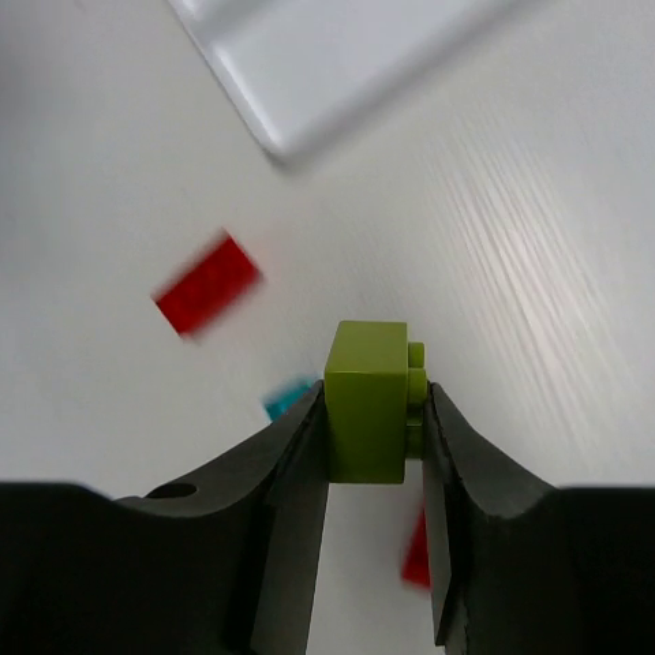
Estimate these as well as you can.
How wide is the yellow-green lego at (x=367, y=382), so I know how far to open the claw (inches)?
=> 0.9 inches
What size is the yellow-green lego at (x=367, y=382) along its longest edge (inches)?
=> 1.7 inches
